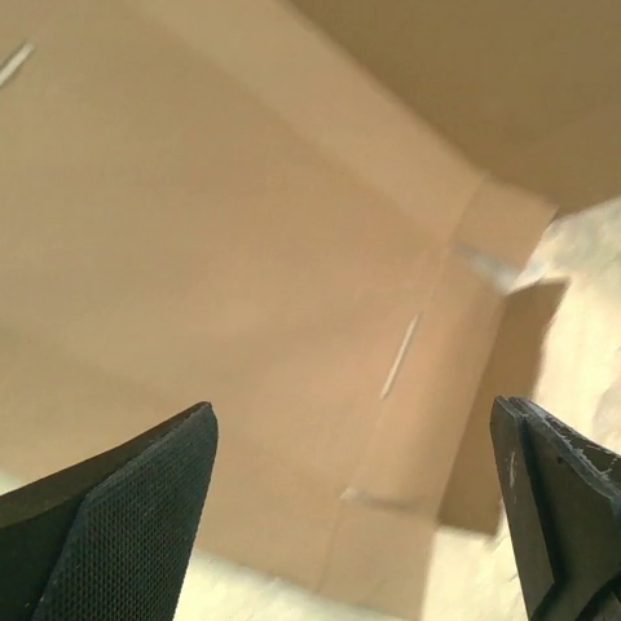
The arm's lateral step to align the jaws with the cardboard at (x=188, y=225) is 10.1 cm left.
The picture puts the cardboard at (x=188, y=225) at a depth of 29.7 cm.
